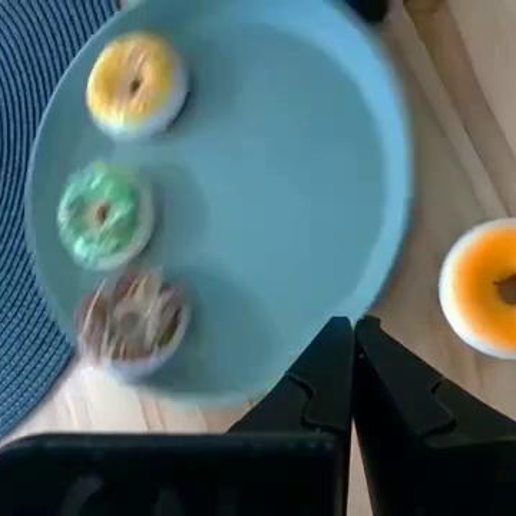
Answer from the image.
Operator: With the camera's leftward direction counted as positive, is the sideways correction the gripper needs to line up with the green donut at (105, 205) negative or positive?
Robot: positive
Operator: If the green donut at (105, 205) is towed to the left on screen, is it being pulled toward the yellow donut at (513, 252)?
Robot: no
Operator: Which gripper side, left or right, should face away from the yellow donut at (513, 252) for a sideways push, as the camera sees it?
Robot: left
